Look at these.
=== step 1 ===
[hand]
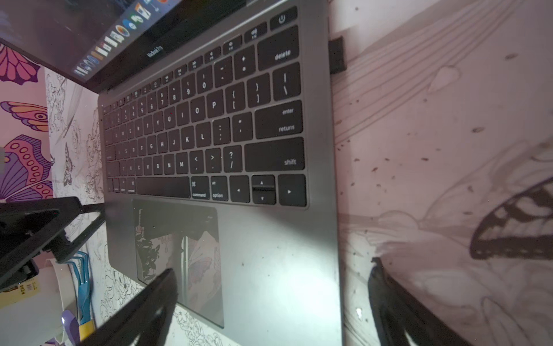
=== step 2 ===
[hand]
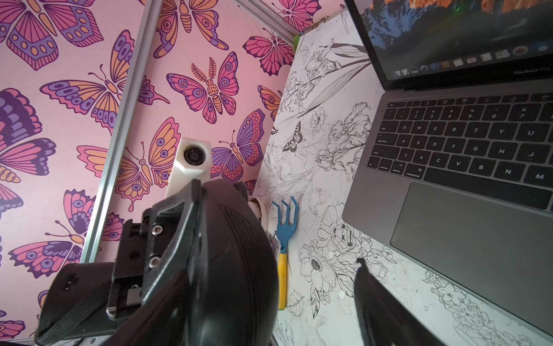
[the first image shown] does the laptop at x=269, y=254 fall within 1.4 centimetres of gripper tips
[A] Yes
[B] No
B
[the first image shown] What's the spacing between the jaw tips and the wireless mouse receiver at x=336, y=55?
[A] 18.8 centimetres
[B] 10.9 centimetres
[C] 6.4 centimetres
B
